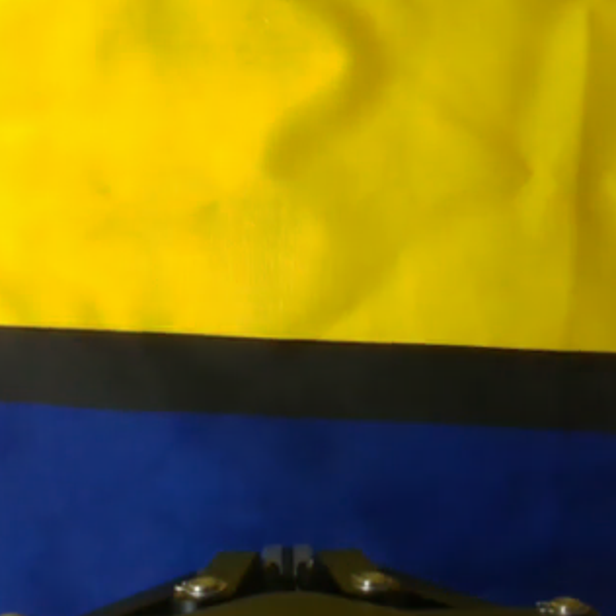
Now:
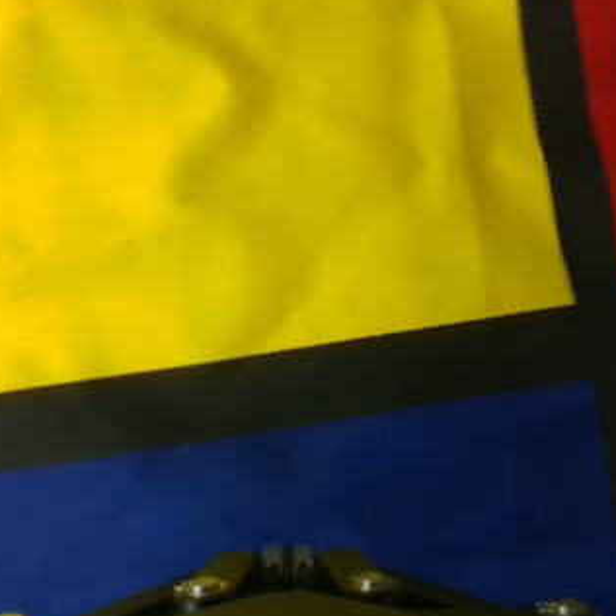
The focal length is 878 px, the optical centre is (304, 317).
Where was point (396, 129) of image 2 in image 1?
[510, 137]
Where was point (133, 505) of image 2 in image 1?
[168, 466]
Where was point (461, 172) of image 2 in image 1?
[568, 195]
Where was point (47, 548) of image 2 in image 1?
[78, 490]
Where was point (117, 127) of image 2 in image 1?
[223, 82]
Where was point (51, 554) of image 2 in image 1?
[80, 496]
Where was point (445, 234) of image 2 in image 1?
[537, 257]
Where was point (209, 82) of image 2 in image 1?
[327, 55]
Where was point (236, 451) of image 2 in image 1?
[280, 433]
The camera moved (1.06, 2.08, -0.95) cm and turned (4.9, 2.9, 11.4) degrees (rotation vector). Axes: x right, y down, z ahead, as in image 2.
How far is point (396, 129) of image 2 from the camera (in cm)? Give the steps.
Same point in image 1: (510, 137)
Lens distortion: small
Without the rotation = (510, 137) rotated by (-4.9, -2.9, -11.4) degrees = (430, 183)
Shift in y = 183 - 129 = 54 px
Pixels from centre = 183 - 317 = -134 px
Depth = (focal length × move down - pixels from centre × move ahead) / shift = (878 × 2.08 - (-134) × (-0.95)) / 54 = (1826.24 - 127.3) / 54 = 1698.94 / 54 = 31.5 cm
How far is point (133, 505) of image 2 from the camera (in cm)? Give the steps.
Same point in image 1: (168, 466)
Lens distortion: small
Without the rotation = (168, 466) rotated by (-4.9, -2.9, -11.4) degrees = (160, 575)
Shift in y = 575 - 505 = 70 px
Pixels from centre = 575 - 317 = 258 px
Depth = (focal length × move down - pixels from centre × move ahead) / shift = (878 × 2.08 - 258 × (-0.95)) / 70 = (1826.24 - (-245.1)) / 70 = 2071.34 / 70 = 29.6 cm
